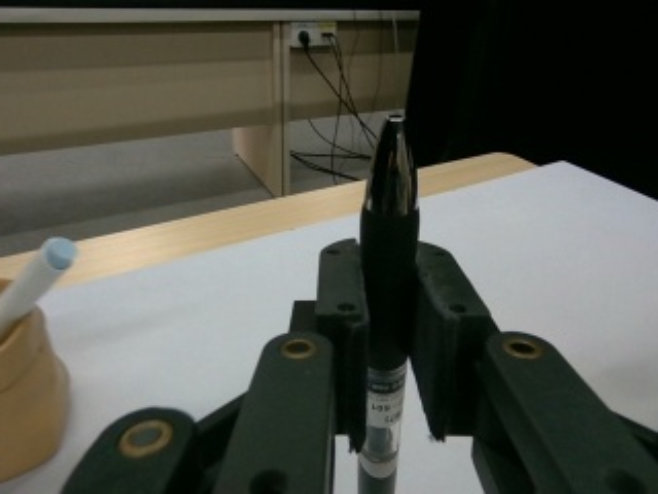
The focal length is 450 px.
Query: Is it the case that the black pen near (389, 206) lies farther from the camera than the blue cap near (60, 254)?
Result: no
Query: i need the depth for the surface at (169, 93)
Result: ~147 centimeters
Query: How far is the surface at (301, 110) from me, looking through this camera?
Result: ~169 centimeters
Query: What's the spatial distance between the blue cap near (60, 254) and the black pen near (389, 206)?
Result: ~15 centimeters
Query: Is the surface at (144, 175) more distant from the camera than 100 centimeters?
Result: yes
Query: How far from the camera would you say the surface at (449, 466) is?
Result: ~23 centimeters
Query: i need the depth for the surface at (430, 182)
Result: ~56 centimeters
